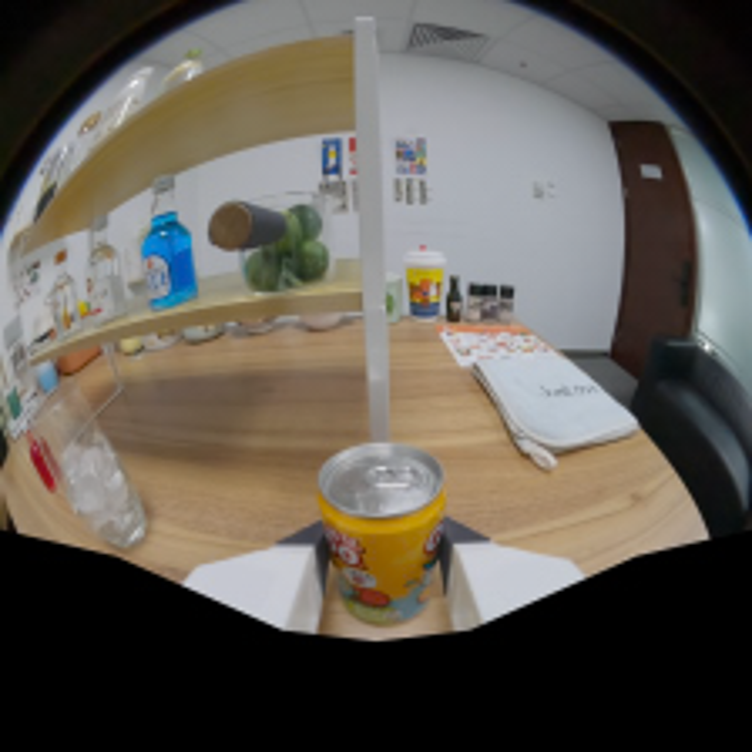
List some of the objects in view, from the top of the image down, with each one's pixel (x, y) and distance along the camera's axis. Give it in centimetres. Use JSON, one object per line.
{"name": "green lime", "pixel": [310, 223], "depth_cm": 13.9}
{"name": "green lime", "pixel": [293, 233], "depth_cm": 13.4}
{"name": "blue glass bottle", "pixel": [169, 256], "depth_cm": 14.0}
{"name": "clear glass bowl", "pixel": [303, 256], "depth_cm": 14.4}
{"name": "green lime", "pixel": [310, 260], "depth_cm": 14.8}
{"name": "green lime", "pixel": [263, 266], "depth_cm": 14.0}
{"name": "wooden shelf", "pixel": [219, 297], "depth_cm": 16.2}
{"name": "spice jar", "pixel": [475, 297], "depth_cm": 57.7}
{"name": "small dark bottle", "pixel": [454, 307], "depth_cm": 59.1}
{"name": "spice jar", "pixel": [488, 310], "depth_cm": 58.9}
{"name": "spice jar", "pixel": [505, 310], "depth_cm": 58.8}
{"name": "white fabric pouch", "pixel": [548, 404], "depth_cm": 28.7}

